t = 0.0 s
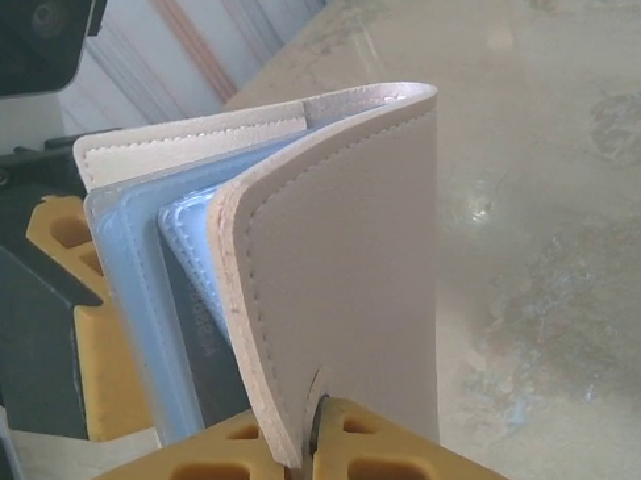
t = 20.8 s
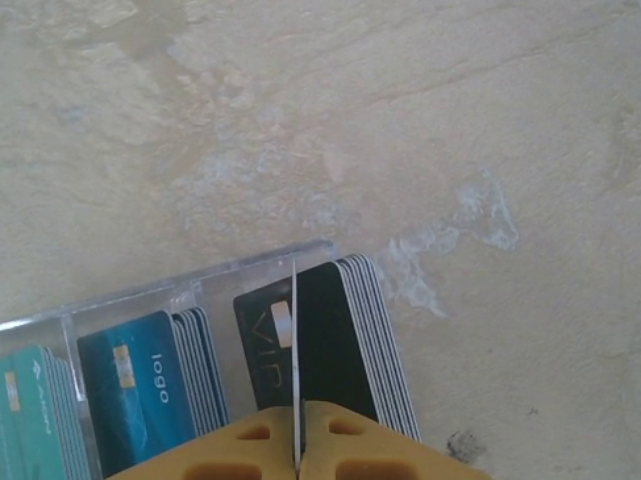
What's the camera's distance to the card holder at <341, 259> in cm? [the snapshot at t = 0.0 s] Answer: 9.3
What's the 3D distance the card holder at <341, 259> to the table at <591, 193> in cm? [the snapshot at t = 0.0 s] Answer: 35.6
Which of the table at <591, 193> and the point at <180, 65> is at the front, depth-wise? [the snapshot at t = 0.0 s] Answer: table at <591, 193>
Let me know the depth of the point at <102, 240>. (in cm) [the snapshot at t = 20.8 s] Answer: 17.6
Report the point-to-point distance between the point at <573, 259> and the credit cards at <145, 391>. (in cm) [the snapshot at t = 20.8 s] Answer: 15.7
